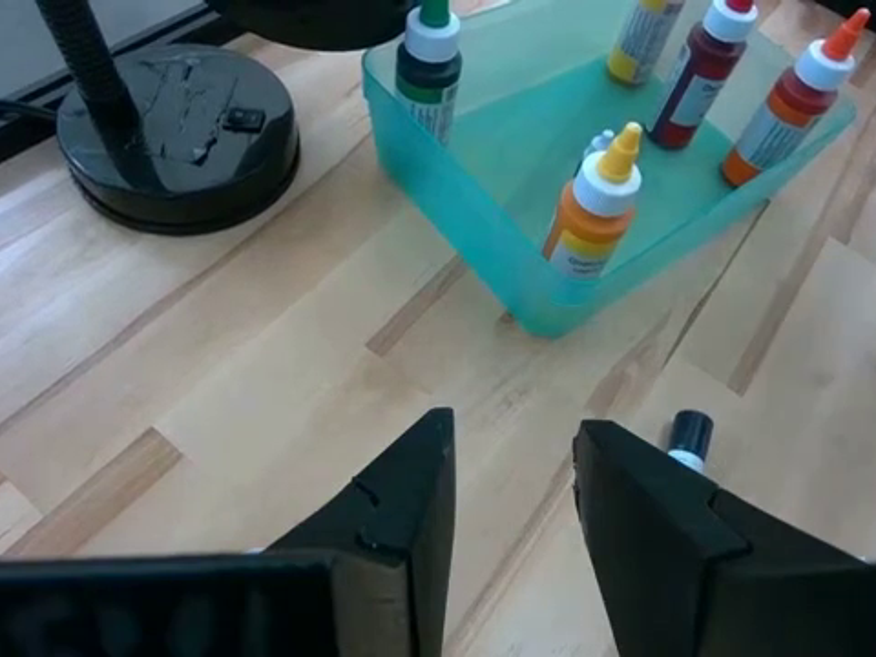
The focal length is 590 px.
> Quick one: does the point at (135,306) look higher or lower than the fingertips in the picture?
Higher.
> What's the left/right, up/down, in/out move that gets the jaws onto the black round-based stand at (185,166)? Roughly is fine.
Left: 16 centimetres, then up: 3 centimetres, then forward: 23 centimetres.
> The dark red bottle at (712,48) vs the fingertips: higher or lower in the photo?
Higher.
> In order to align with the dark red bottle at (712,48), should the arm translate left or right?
Right.
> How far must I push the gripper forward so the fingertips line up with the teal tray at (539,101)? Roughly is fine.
About 35 centimetres.
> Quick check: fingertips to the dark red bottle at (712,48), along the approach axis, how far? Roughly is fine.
About 29 centimetres.
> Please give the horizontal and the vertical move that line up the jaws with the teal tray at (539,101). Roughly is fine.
Right: 4 centimetres, then up: 7 centimetres.
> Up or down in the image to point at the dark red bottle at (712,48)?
Up.
